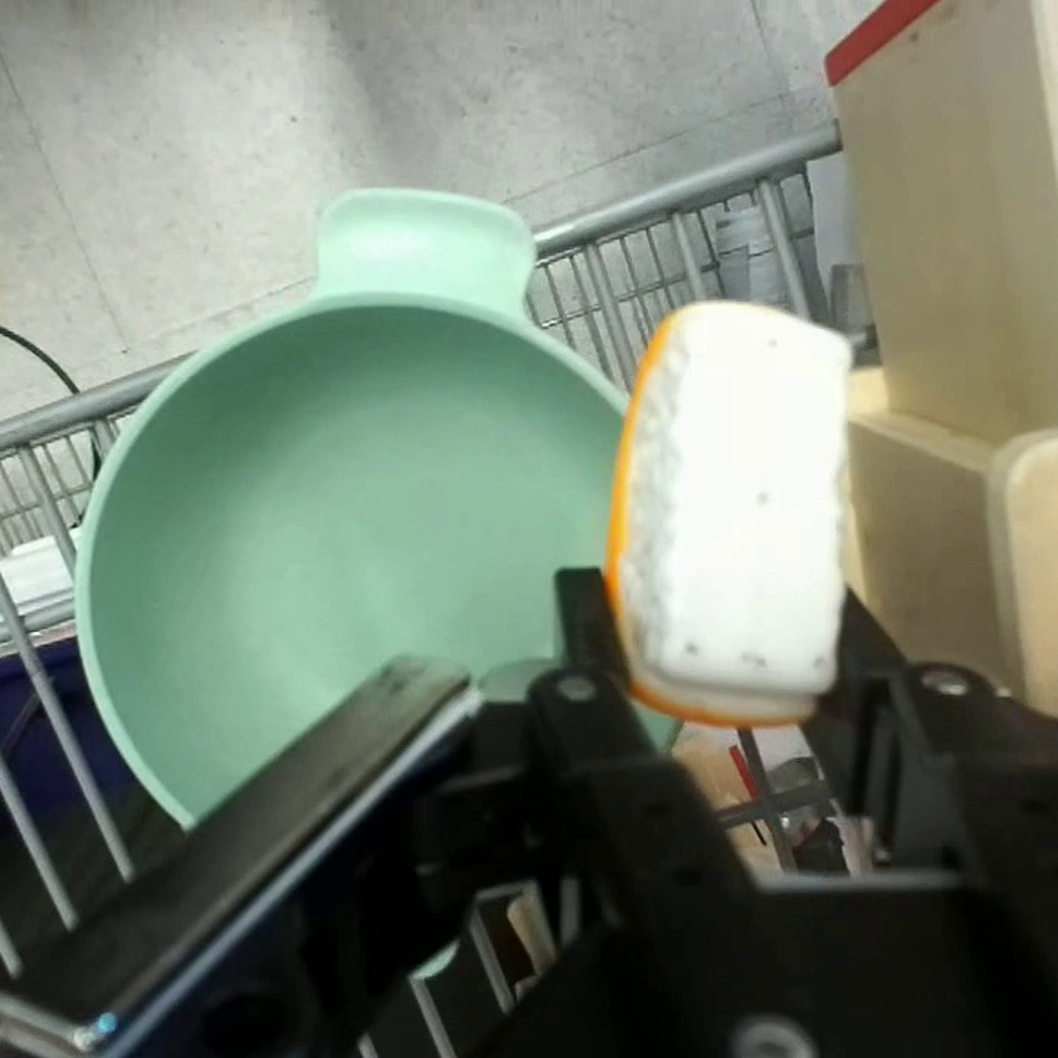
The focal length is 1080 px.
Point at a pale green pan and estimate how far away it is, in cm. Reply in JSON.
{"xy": [351, 490], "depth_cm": 23.1}
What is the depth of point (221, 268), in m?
0.931
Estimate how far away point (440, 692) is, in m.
0.122
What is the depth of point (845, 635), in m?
0.144
